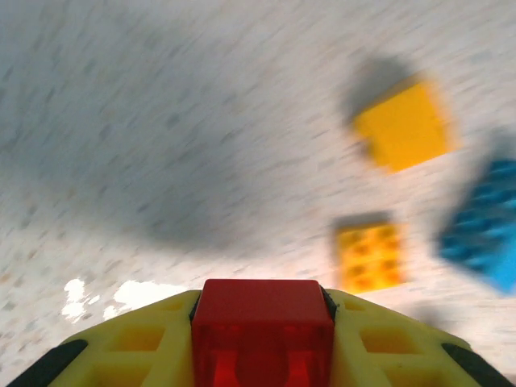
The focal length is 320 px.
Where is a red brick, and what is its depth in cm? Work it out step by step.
Position in the image: (262, 334)
Edges: (191, 332), (334, 332)
Apparent size = 334 - 191 = 143 px
Real size: about 3.1 cm
Depth = focal length * real size / apparent size = 320 * 3.1 / 143 = 6.9 cm
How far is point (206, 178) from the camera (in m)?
0.140
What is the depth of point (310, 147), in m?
0.147
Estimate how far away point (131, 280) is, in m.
0.140
